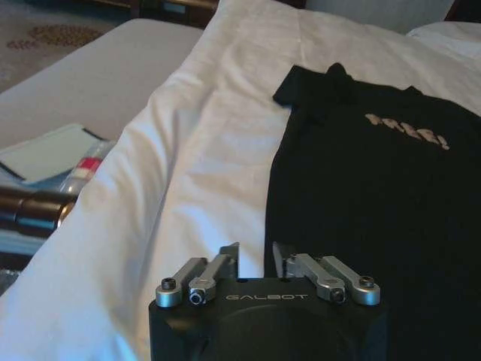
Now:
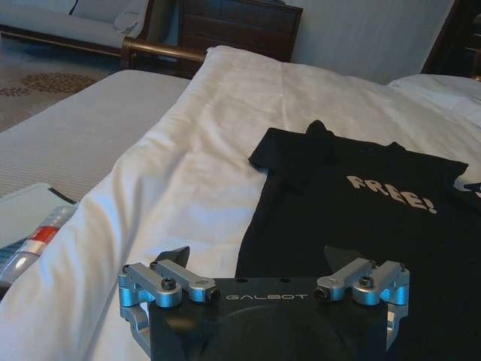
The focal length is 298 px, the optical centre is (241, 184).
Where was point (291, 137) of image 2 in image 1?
[313, 76]
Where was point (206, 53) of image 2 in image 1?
[217, 0]
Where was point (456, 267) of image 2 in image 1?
[463, 190]
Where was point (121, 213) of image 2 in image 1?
[163, 138]
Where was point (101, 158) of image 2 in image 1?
[125, 103]
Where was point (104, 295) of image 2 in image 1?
[157, 201]
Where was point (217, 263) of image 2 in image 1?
[250, 180]
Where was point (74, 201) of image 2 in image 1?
[107, 139]
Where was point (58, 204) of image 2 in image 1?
[94, 140]
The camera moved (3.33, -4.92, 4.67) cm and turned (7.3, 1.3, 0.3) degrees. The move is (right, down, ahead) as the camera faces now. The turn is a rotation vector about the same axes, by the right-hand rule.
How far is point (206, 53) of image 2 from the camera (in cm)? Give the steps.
Same point in image 1: (217, 0)
Lens distortion: small
With the camera's turn undone = (217, 0) rotated by (-7.3, -1.3, -0.3) degrees = (211, 49)
Disparity in x = 211 - 206 = 5 px, too small to triangulate
Depth: about 165.6 cm
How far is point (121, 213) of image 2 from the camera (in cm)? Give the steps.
Same point in image 1: (163, 138)
Lens distortion: small
With the camera's turn undone = (163, 138) rotated by (-7.3, -1.3, -0.3) degrees = (157, 177)
Disparity in x = 157 - 121 = 36 px
Pixels from centre = 157 - 241 = -84 px
Depth = (focal length * move right - pixels from centre * move ahead) / disparity = (298 * 3.33 - (-84) * 4.67) / 36 = (992.34 - (-392.28)) / 36 = 1384.62 / 36 = 38.5 cm
